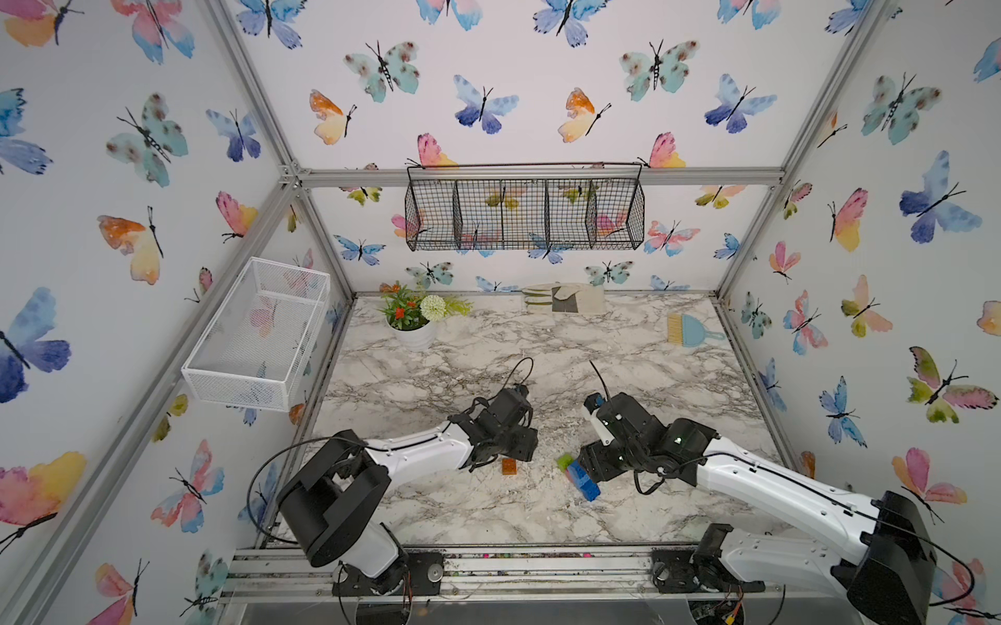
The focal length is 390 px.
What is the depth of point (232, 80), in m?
0.77
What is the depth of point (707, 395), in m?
1.01
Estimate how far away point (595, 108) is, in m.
0.86
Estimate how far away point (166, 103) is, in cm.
65.0
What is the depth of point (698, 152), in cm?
93.4
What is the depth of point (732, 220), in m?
1.06
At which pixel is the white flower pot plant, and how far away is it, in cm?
(411, 315), 98.7 cm
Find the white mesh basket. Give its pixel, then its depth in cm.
(265, 327), 89.4 cm
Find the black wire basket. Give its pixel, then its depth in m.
(460, 205), 0.994 m
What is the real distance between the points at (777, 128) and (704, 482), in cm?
81.8
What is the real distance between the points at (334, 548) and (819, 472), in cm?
100.8
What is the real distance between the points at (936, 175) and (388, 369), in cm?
115.8
